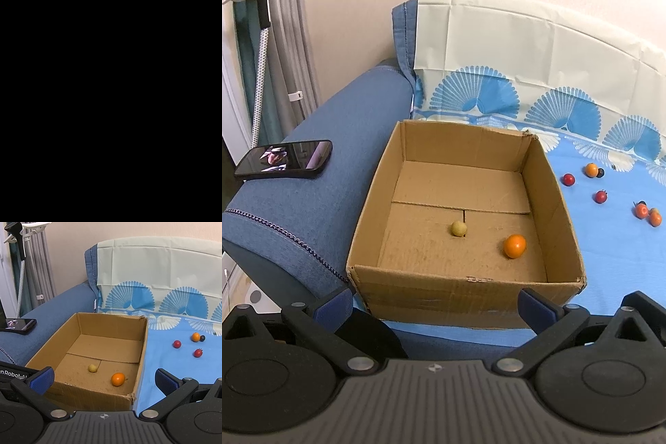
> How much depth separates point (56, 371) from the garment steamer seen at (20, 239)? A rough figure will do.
about 0.19 metres
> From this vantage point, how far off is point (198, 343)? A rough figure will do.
about 0.58 metres
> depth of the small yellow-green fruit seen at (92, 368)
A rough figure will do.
about 0.47 metres
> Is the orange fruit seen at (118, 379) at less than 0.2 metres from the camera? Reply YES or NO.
NO
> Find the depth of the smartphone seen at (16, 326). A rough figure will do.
about 0.46 metres
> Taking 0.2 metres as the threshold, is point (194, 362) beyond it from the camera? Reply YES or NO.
YES
